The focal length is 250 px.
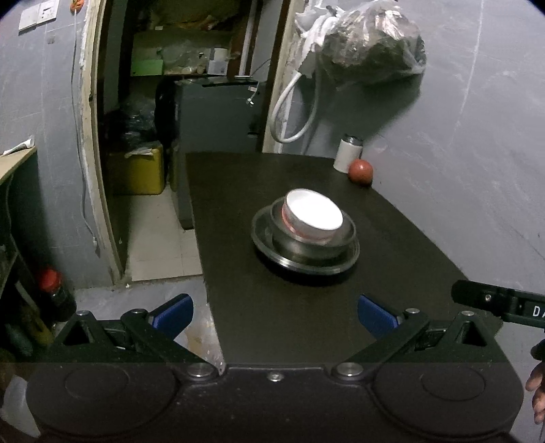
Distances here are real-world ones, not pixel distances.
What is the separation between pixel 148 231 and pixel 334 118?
4.124 ft

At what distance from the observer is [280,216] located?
0.352 meters

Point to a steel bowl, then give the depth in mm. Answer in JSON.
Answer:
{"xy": [336, 244], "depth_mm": 332}

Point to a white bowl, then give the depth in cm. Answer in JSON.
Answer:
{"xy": [313, 212], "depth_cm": 34.6}

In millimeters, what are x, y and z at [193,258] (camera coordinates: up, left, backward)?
(-147, 455, -1366)

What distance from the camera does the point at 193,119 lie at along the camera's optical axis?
112.5 cm

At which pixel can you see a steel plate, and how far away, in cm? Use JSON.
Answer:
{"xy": [302, 267], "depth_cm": 31.8}

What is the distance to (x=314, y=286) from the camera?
13.31 inches

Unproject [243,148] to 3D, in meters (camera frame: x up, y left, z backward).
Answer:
(0.455, 0.175, -1.335)

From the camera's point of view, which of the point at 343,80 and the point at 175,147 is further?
the point at 175,147

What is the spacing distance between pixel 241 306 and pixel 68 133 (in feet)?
2.889

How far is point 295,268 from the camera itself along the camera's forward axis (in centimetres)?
31.6

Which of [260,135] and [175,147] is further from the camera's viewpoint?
[175,147]

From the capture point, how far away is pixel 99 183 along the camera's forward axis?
32.00 inches

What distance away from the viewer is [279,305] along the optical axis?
11.89 inches

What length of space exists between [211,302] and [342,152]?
0.586 meters

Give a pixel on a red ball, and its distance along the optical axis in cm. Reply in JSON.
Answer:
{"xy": [360, 171], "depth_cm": 64.4}

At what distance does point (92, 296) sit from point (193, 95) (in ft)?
3.640

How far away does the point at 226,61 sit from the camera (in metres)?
1.643

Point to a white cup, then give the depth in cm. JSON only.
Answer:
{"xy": [347, 153], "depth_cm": 69.0}

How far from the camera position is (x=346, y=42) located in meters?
0.467

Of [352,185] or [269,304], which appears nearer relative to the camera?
[269,304]
